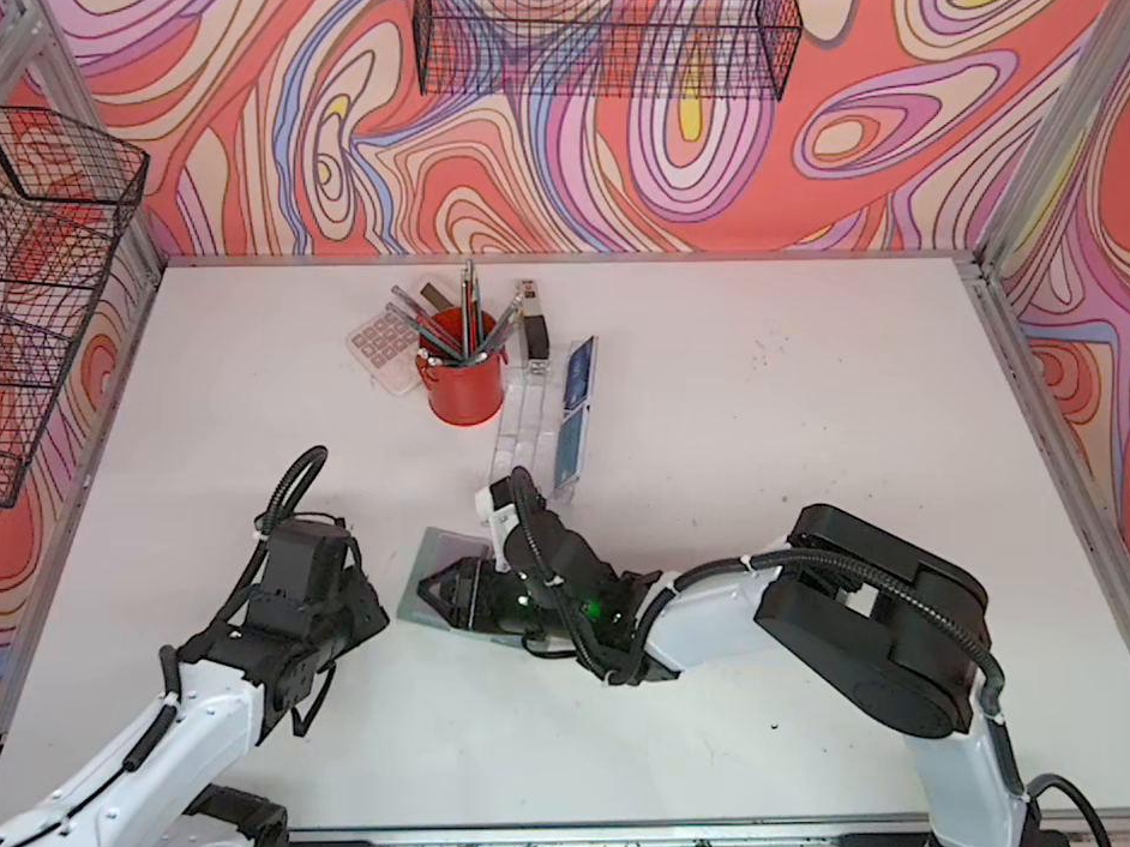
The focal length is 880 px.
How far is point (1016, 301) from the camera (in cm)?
124.7
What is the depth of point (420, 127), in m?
1.13
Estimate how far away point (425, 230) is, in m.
1.25
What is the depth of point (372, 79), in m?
1.07
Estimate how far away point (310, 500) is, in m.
0.78
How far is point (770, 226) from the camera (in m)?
1.27
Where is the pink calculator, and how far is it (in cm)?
(386, 343), 112.2 cm
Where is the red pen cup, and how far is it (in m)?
(461, 366), 1.006 m
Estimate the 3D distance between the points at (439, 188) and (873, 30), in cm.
57.6
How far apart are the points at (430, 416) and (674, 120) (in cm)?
48.9
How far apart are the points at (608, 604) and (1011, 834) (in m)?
0.33
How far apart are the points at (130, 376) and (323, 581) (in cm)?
57.3
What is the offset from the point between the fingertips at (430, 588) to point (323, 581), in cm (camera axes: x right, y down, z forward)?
-6.0, -6.0, -19.5
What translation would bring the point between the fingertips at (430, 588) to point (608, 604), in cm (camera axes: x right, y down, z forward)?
17.1, -2.5, -13.9
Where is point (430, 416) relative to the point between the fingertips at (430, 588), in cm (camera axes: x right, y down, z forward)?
-2.2, -16.0, 17.9
